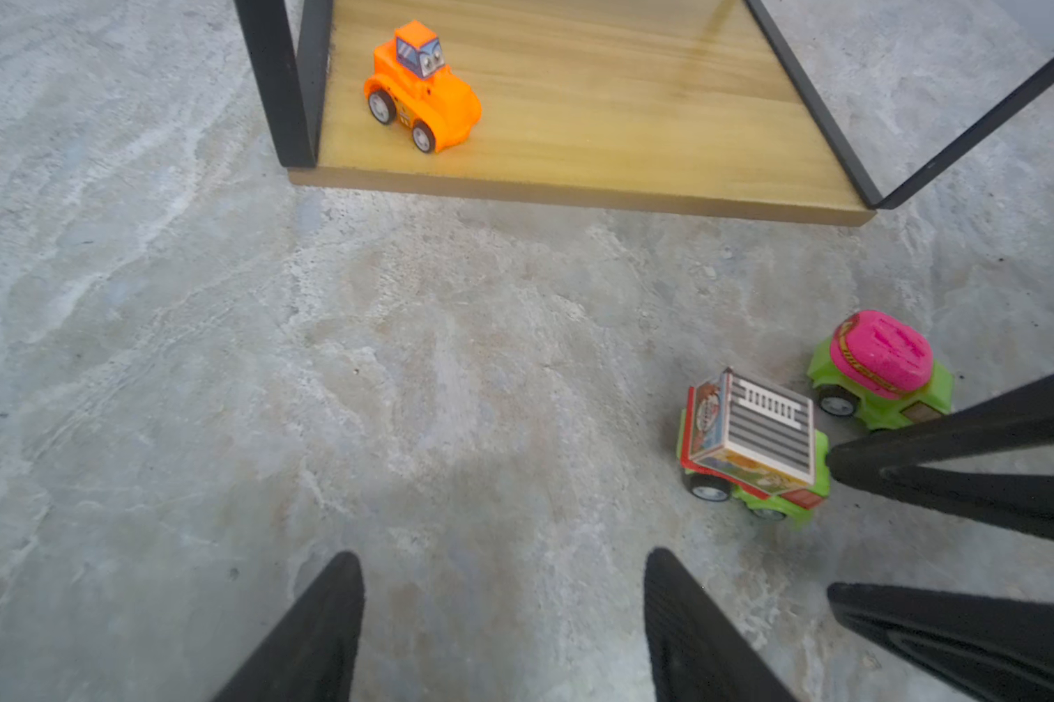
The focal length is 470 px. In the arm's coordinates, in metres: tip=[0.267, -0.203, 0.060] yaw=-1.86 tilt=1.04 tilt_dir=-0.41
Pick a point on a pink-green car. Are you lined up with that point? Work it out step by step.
Pink-green car: at (881, 369)
Where the gripper would land if lowered straight down: (465, 591)
Gap right in the picture: about 0.145 m
Gap up in the picture: about 0.064 m
Picture right, in the arm's axes = (cos(yaw), sin(yaw)) = (cos(-1.86), sin(-1.86)) = (-0.285, -0.958)
Picture up, in the arm's axes = (-sin(yaw), cos(yaw)) = (0.958, -0.285)
Move = gap right * picture right + gap up * picture up = 0.145 * (-0.285, -0.958) + 0.064 * (0.958, -0.285) = (0.020, -0.157) m
Target = tip + move = (0.267, -0.203) + (0.020, -0.157) = (0.287, -0.360) m
Length of the move = sqrt(0.020^2 + (-0.157)^2) = 0.158 m
Lined up (within 0.02 m)? 0.158 >= 0.02, so no
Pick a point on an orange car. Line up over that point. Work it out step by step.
Orange car: at (421, 87)
Where the gripper would land if lowered straight down: (465, 591)
Gap right in the picture: about -0.029 m
Gap up in the picture: about 0.159 m
Picture right, in the arm's axes = (cos(yaw), sin(yaw)) = (cos(-1.86), sin(-1.86)) = (-0.285, -0.958)
Picture up, in the arm's axes = (-sin(yaw), cos(yaw)) = (0.958, -0.285)
Move = gap right * picture right + gap up * picture up = -0.029 * (-0.285, -0.958) + 0.159 * (0.958, -0.285) = (0.161, -0.018) m
Target = tip + move = (0.267, -0.203) + (0.161, -0.018) = (0.428, -0.221) m
Length of the move = sqrt(0.161^2 + (-0.018)^2) = 0.162 m
Lined up to begin with (within 0.02 m)? 0.162 >= 0.02, so no
